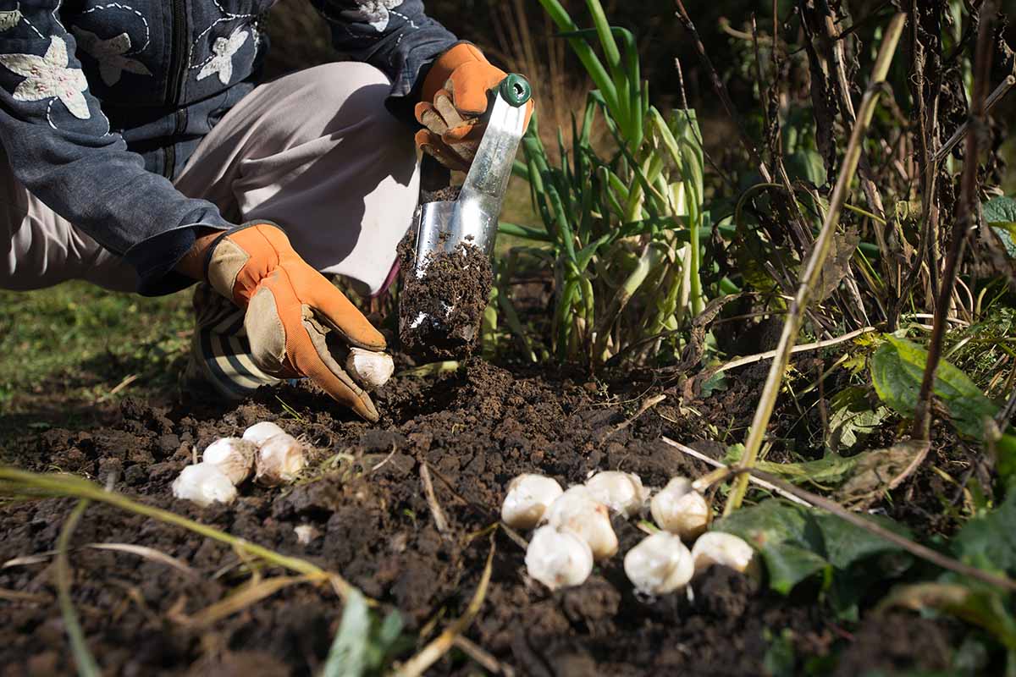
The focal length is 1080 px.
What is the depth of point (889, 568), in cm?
67.8
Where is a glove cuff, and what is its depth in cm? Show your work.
Pixel: (235, 259)
Edge pixels: (214, 289), (264, 222)
Size in pixels = sqrt((264 - 214)^2 + (289 - 222)^2) = 84 px
Actual size ≈ 7.6 cm
Depth = focal length * actual size / size in pixels = 1080 * 7.6 / 84 = 97.7 cm
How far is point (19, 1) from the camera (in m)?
0.921
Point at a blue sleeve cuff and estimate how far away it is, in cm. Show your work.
Pixel: (167, 258)
Edge pixels: (137, 284), (223, 219)
Size in pixels = sqrt((223 - 137)^2 + (284 - 219)^2) = 108 px
Actual size ≈ 9.8 cm
Depth = focal length * actual size / size in pixels = 1080 * 9.8 / 108 = 98.0 cm
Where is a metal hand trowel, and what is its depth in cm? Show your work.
Pixel: (476, 189)
Edge pixels: (408, 327), (527, 81)
Size in pixels = sqrt((527 - 408)^2 + (327 - 81)^2) = 273 px
Actual size ≈ 24.9 cm
Depth = focal length * actual size / size in pixels = 1080 * 24.9 / 273 = 98.5 cm
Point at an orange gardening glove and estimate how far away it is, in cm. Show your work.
Pixel: (290, 311)
Edge pixels: (223, 234), (376, 419)
Size in pixels = sqrt((376 - 223)^2 + (419 - 234)^2) = 240 px
Actual size ≈ 21.7 cm
Depth = focal length * actual size / size in pixels = 1080 * 21.7 / 240 = 97.7 cm
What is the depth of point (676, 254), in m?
1.076
